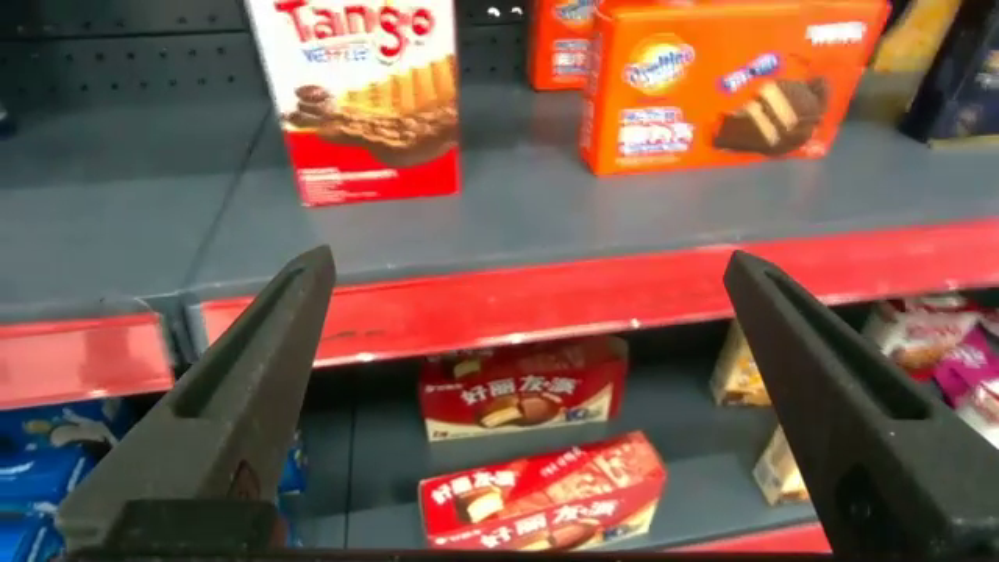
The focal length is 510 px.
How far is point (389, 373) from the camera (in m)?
0.733
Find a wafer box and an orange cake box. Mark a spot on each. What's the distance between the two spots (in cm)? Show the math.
Wafer box: pixel (367, 94), depth ≈ 27.8 cm
Orange cake box: pixel (718, 86), depth ≈ 31.3 cm
Difference across the image ≈ 20.9 cm
Depth difference = 31.3 − 27.8 = 3.5 cm
Total distance = √(difference across the image² + depth difference²) = √(20.9² + 3.5²) = 21.2 cm
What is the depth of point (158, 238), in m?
0.295
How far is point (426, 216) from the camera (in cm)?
30.3
